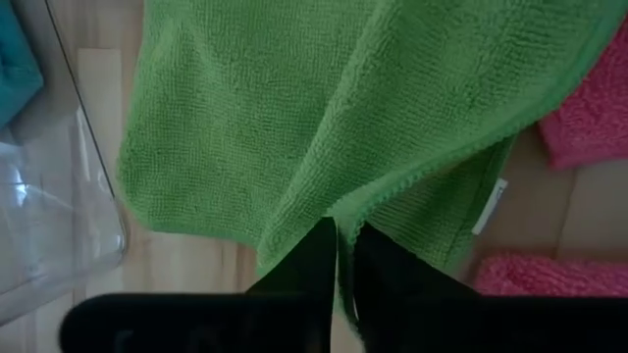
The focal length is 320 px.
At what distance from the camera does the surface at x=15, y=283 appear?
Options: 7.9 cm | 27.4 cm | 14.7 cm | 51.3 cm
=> 27.4 cm
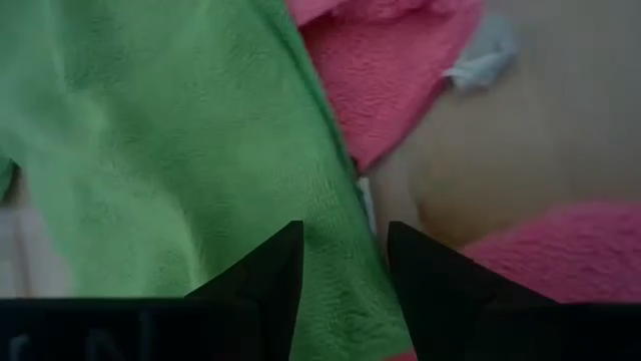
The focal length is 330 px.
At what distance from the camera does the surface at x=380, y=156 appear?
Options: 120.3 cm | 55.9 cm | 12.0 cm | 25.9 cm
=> 12.0 cm
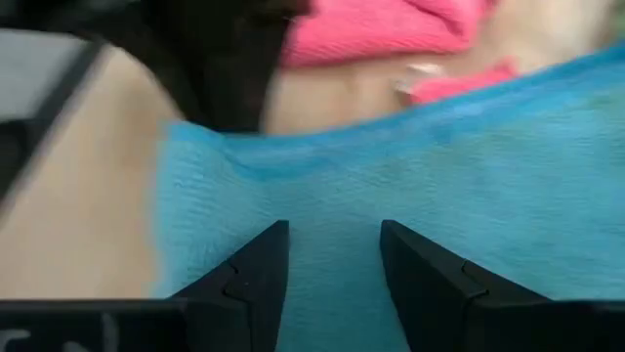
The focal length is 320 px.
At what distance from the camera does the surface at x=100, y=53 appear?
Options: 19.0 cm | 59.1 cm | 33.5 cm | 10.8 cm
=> 19.0 cm
